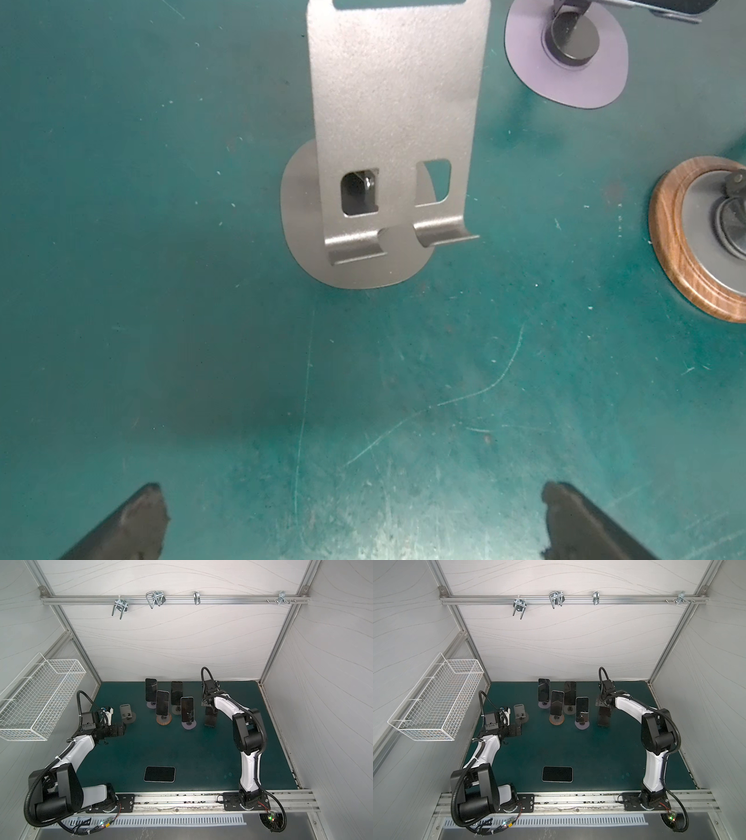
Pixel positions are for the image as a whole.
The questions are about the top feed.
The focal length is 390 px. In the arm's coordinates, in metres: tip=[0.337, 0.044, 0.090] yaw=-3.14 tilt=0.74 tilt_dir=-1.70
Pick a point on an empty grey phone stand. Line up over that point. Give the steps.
Empty grey phone stand: pixel (391, 130)
Where the gripper would land: (328, 465)
Gap right in the picture ~ 0.015 m
Gap up in the picture ~ 0.108 m
Picture right, in the arm's axes = (cos(yaw), sin(yaw)) = (cos(-3.14), sin(-3.14)) = (-1.000, -0.002)
Picture up, in the arm's axes = (-sin(yaw), cos(yaw)) = (0.002, -1.000)
Move = gap right * picture right + gap up * picture up = 0.015 * (-1.000, -0.002) + 0.108 * (0.002, -1.000) = (-0.015, -0.108) m
New position = tip + move = (0.337, 0.044) + (-0.015, -0.108) = (0.322, -0.064) m
Length of the move = sqrt((-0.015)**2 + (-0.108)**2) = 0.109 m
Lined up to begin with (within 0.02 m)? 0.109 >= 0.02, so no
